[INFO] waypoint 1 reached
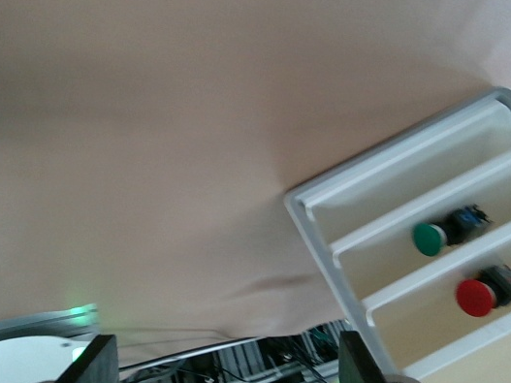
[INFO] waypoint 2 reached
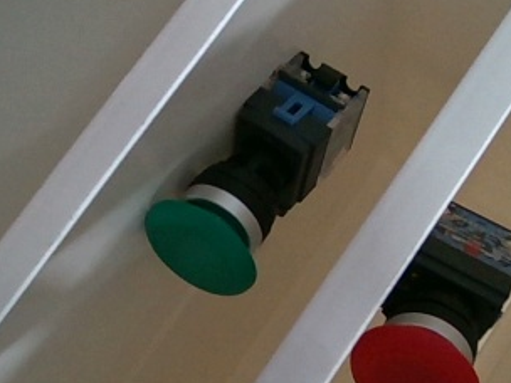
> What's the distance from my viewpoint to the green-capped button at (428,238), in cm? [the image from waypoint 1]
I'd estimate 40.9 centimetres.
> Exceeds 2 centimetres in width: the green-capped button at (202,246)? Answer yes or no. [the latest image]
Yes
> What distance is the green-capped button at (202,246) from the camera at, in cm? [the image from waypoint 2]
Approximately 19.2 centimetres.
